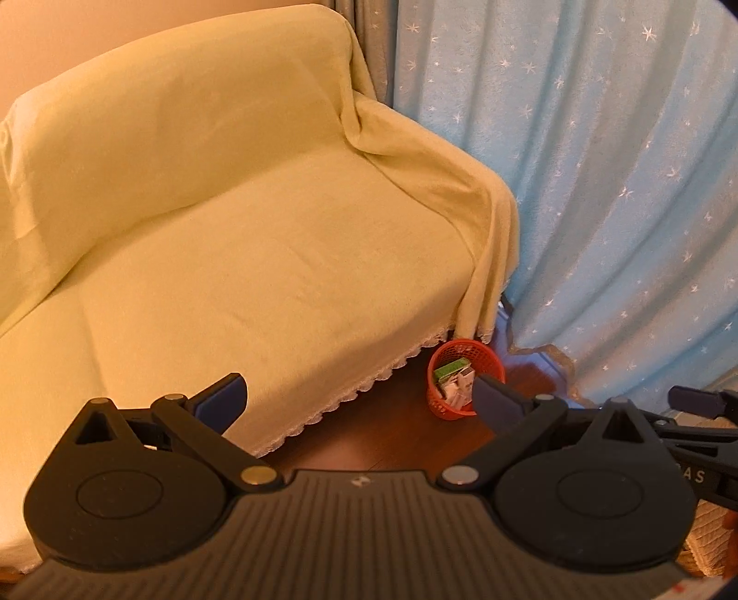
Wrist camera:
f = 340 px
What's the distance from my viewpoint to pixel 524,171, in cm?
65.3 cm.
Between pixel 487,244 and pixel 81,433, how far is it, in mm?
738 mm.
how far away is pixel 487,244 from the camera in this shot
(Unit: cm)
69.8 cm.
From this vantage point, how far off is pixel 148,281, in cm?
66.2 cm.
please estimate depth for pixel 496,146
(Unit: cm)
67.4 cm.
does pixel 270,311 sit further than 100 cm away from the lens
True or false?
False.
